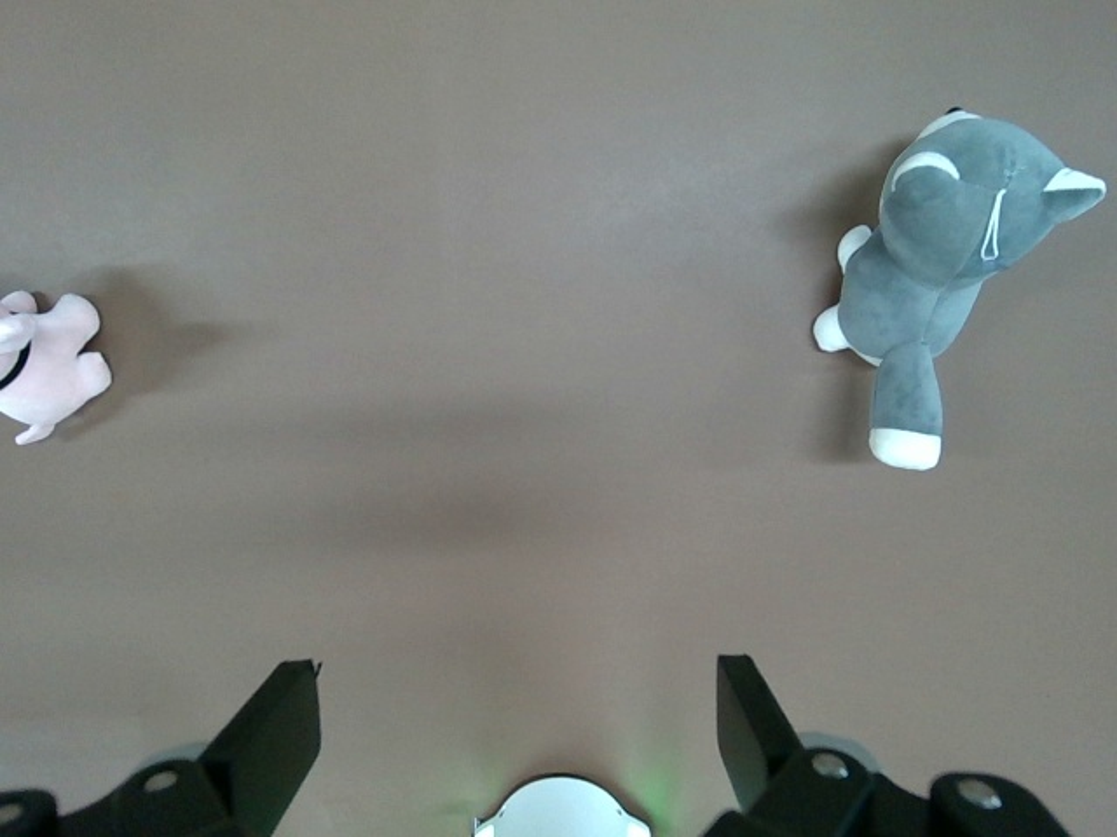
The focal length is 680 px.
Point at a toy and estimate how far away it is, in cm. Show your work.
Pixel: (47, 375)
Opposite edges: (55, 304), (55, 424)
Apparent span = 424 - 304 = 120 px
Real span ≈ 10.8 cm
Distance = focal length · real span / apparent span = 680 · 10.8 / 120 = 61.2 cm
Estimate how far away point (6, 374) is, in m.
0.540
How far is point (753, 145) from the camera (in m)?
0.588
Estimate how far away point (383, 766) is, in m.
0.720
